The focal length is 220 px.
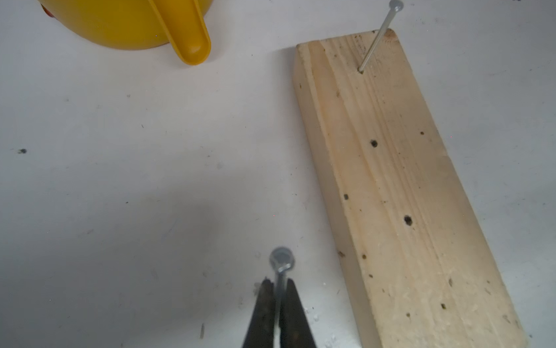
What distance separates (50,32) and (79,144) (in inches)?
4.65

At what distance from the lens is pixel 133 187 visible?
0.566 ft

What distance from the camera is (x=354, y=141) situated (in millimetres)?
146

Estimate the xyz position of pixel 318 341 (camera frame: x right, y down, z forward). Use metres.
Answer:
(0.027, 0.105, 0.154)

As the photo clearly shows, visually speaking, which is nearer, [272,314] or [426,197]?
[272,314]

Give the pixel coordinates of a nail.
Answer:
(281, 264)

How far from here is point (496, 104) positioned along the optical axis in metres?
0.20

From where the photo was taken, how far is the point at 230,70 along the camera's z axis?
0.20m

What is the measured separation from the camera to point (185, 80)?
0.20 metres

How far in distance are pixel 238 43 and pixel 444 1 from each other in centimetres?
22.4

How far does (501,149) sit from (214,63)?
0.26m

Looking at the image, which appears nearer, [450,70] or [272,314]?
[272,314]

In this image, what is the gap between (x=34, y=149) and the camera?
6.96 inches

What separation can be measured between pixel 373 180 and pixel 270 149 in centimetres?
8.3

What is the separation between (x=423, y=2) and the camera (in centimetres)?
23.0

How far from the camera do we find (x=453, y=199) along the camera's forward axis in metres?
0.14

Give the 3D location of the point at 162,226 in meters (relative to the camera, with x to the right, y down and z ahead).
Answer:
(-0.086, 0.036, 0.167)
